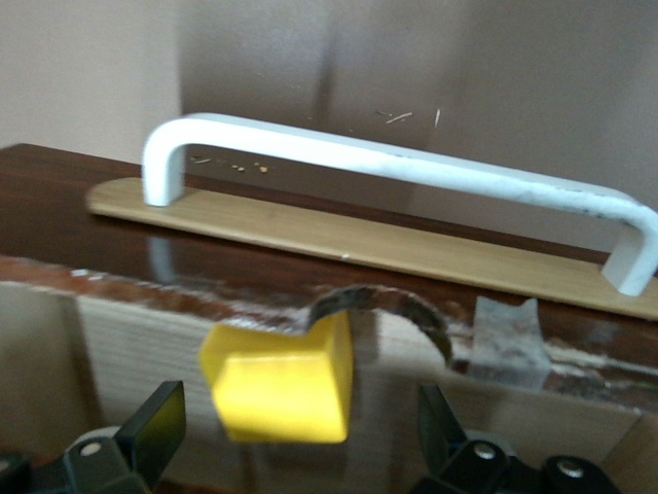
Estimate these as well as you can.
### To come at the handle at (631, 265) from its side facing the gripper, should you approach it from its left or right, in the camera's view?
left

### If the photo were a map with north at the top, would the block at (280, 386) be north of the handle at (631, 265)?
no

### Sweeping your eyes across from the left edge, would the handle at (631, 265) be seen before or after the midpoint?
after

